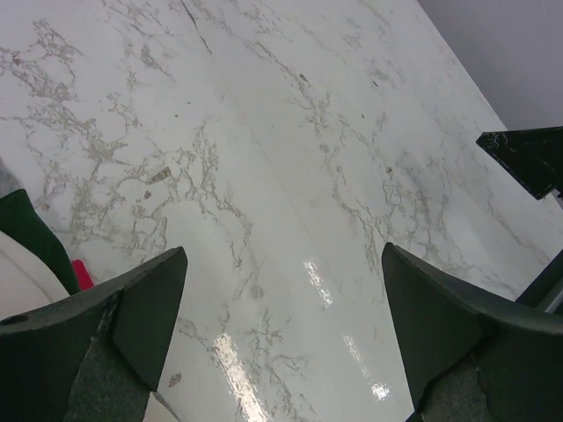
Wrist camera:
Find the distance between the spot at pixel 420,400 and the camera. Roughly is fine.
Roughly 11 cm.
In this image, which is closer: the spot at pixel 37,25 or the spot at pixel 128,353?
The spot at pixel 128,353.
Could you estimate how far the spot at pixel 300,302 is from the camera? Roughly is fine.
Roughly 32 cm.
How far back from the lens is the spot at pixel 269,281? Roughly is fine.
Roughly 31 cm.
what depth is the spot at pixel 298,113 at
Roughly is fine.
Roughly 41 cm.
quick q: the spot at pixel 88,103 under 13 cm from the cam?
No.
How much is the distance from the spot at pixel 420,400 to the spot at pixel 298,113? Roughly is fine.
Roughly 35 cm.
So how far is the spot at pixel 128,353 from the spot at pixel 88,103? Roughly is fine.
Roughly 28 cm.
